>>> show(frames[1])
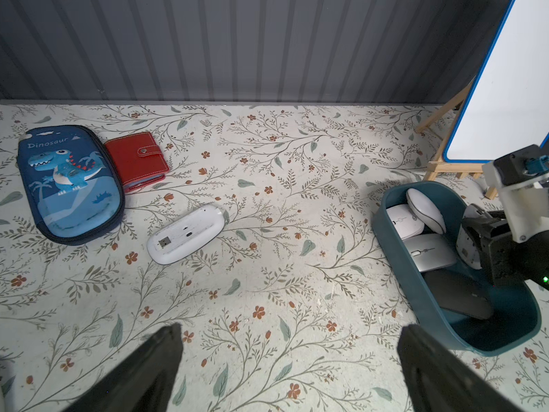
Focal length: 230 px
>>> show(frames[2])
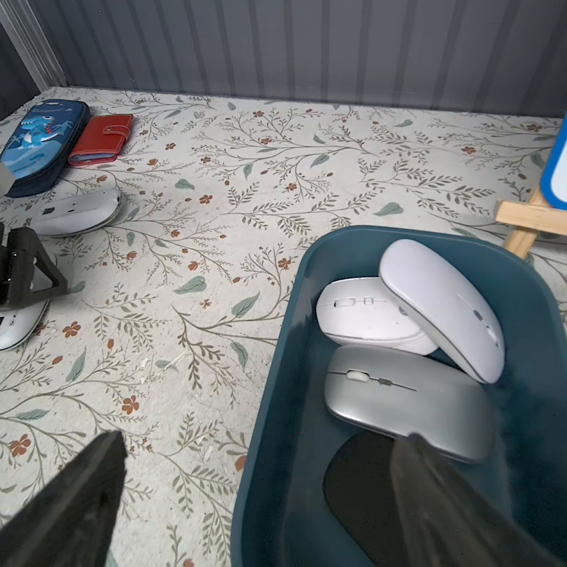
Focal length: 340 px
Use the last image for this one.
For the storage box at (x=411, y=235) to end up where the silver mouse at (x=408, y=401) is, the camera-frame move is 2.1 centimeters to the left, 10.6 centimeters down and 4.1 centimeters back.
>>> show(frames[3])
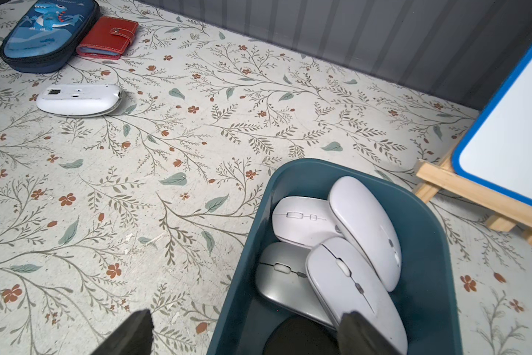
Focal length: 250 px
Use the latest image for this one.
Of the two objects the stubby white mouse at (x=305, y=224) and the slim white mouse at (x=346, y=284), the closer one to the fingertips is the slim white mouse.
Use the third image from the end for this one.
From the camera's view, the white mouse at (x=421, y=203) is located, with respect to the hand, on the right.
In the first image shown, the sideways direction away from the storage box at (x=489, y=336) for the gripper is left.
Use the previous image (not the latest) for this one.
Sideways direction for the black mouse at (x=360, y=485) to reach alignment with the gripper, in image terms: left.
